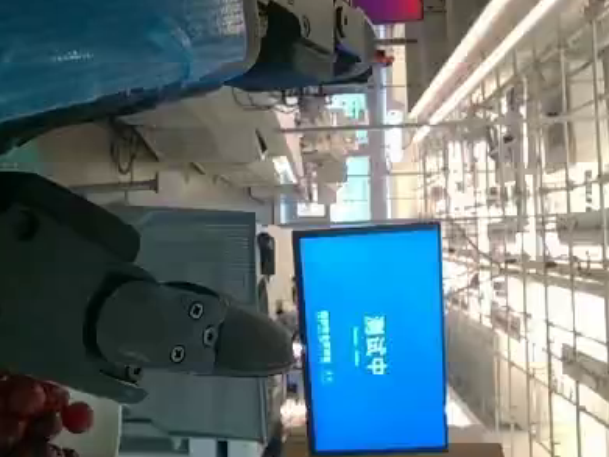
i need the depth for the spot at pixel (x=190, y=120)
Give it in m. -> 2.81 metres.
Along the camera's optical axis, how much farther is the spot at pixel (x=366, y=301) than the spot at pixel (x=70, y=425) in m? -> By about 1.18 metres.
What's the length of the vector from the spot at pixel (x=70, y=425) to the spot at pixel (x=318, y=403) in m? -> Approximately 1.25 metres.
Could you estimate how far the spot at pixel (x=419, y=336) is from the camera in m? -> Maybe 1.52 metres.
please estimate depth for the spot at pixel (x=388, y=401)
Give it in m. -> Around 1.54 metres.
